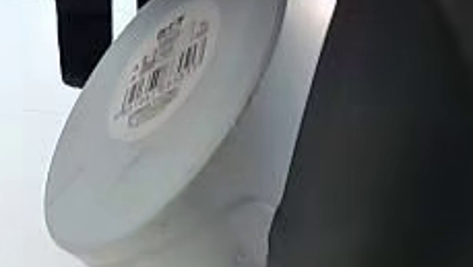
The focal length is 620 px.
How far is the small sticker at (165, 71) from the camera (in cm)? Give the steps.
True size ≈ 2.8 cm
Opposite edges: (112, 136), (216, 9)
Size in the image = √((216 - 112)² + (136 - 9)²) = 164 px
Distance = focal length · true size / size in the image = 620 · 2.8 / 164 = 10.6 cm
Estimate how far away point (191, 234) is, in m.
0.087
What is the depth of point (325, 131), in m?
0.061
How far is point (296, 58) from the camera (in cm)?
8.6
